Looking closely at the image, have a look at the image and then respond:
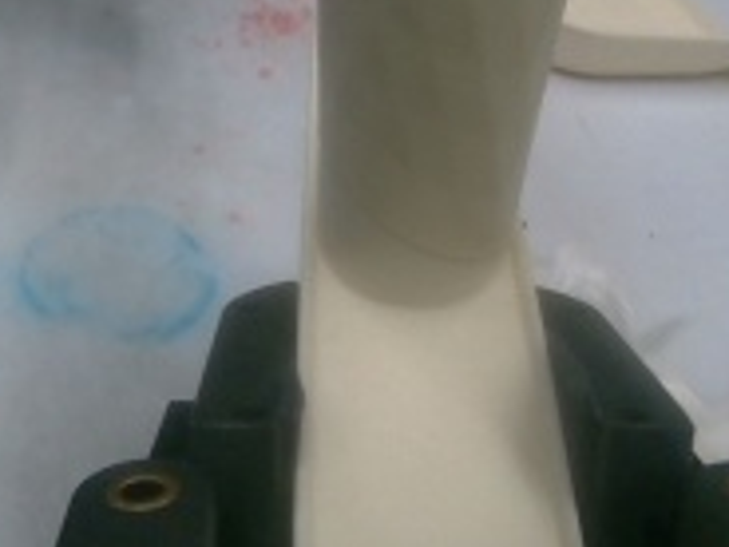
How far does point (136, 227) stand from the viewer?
0.224 meters

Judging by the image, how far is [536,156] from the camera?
27.8 cm

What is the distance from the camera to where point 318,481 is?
84 millimetres

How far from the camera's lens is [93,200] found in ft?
0.747

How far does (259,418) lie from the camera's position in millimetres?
80

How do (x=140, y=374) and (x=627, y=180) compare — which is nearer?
(x=140, y=374)

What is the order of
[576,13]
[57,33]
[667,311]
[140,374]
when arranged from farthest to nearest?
[576,13], [57,33], [667,311], [140,374]

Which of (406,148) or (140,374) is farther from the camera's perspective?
(140,374)

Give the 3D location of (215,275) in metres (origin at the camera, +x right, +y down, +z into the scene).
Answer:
(-0.038, 0.001, 0.217)

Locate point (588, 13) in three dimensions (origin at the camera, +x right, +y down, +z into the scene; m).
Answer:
(0.087, -0.100, 0.345)

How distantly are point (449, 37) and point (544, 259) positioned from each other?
0.559 feet

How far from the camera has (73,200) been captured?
0.227 m

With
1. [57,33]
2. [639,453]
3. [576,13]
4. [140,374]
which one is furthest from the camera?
[576,13]

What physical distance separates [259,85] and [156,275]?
8.8cm

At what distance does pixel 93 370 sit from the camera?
7.53 inches

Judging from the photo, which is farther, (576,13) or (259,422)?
(576,13)

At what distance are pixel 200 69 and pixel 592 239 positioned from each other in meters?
0.133

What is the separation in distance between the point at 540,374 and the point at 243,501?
35 millimetres

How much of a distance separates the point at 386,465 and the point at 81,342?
12.9 centimetres

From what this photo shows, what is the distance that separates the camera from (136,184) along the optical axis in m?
0.236

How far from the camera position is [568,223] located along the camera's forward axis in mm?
258

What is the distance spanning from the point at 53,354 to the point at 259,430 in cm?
12.9

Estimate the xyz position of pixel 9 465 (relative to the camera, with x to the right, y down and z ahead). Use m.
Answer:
(-0.073, 0.040, 0.172)
